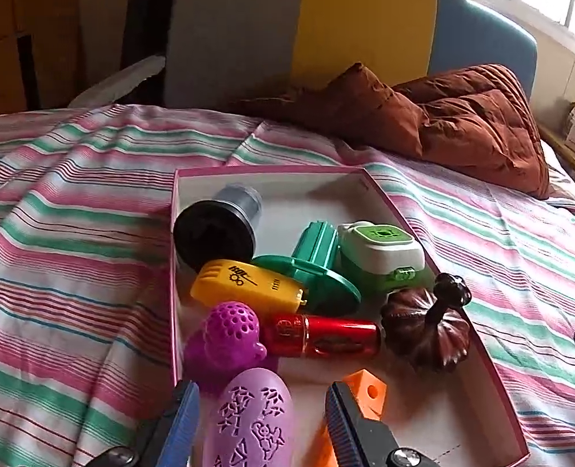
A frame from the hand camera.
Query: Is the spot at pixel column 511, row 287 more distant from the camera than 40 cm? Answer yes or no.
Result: no
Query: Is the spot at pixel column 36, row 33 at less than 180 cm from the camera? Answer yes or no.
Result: yes
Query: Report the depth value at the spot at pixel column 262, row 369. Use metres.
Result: ~0.164 m
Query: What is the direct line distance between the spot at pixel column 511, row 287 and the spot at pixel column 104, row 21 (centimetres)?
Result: ~145.9 cm
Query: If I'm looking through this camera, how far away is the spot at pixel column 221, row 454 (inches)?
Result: ~5.0 in
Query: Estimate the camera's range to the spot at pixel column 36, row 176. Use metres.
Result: ~0.336 m
